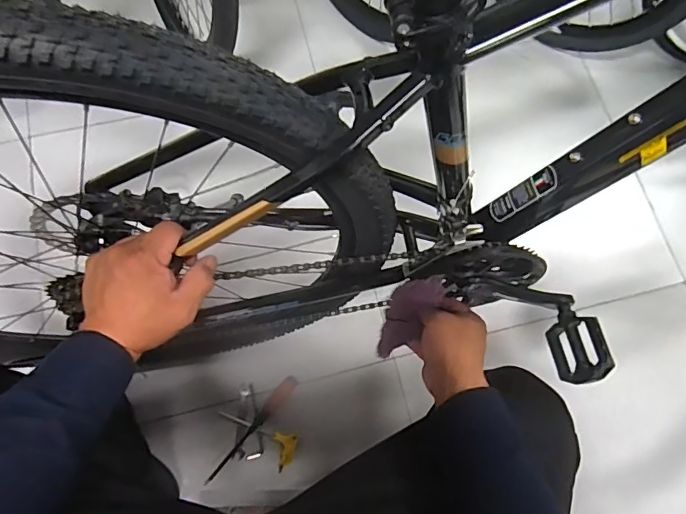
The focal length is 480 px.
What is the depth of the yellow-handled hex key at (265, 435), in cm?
82.6
